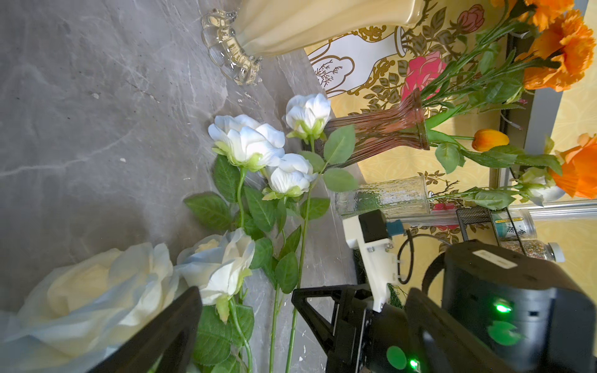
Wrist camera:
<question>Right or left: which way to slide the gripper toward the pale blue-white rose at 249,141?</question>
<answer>Left.</answer>
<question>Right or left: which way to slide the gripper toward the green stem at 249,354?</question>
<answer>Left.</answer>
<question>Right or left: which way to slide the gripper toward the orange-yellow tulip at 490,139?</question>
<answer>Right.</answer>
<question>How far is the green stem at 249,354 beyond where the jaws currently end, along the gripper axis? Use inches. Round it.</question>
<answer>Around 2in.</answer>
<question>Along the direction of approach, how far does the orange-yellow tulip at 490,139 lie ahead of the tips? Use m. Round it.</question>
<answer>Around 0.25m.</answer>
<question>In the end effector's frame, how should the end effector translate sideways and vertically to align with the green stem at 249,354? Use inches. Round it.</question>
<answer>2in to the left, 6in down.</answer>
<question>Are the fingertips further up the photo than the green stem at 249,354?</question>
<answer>Yes.</answer>
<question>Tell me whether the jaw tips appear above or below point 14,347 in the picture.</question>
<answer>Above.</answer>
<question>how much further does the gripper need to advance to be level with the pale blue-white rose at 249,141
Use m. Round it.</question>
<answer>Around 0.16m.</answer>
